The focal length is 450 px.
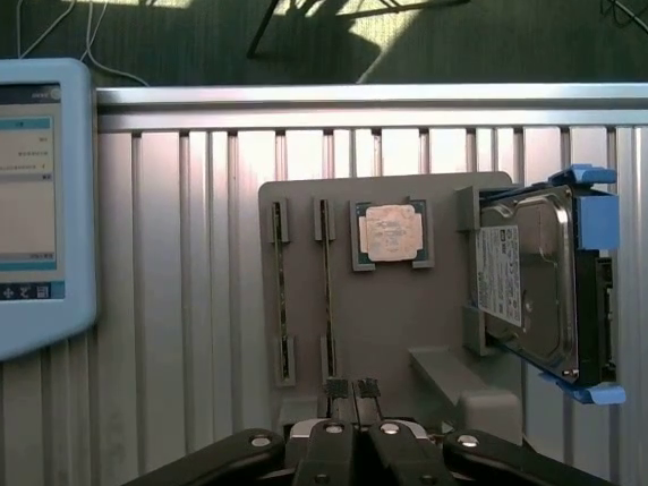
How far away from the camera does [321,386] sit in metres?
0.359

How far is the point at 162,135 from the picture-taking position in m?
0.370

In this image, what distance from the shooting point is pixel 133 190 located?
1.215 ft

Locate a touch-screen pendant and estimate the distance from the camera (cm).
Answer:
(9,212), 33.6 cm

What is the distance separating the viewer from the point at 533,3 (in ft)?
3.945

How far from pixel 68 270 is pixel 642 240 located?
464 millimetres

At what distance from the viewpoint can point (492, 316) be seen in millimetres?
315

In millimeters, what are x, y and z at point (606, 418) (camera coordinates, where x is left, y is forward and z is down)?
(-239, 372, 148)

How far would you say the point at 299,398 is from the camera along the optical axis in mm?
360

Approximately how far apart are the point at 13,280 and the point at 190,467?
0.324 meters

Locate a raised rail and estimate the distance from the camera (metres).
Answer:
(417, 97), 0.371 metres

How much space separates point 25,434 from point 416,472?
40.6 centimetres

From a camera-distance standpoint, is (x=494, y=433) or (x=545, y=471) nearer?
(x=545, y=471)

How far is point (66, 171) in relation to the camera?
1.098 ft

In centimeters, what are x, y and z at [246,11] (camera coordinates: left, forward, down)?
(21.0, 120.0, -62.7)

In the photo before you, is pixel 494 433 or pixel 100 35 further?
pixel 100 35

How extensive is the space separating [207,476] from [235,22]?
1305 mm

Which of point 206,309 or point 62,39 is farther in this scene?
point 62,39

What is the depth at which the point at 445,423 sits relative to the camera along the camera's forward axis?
0.358 m
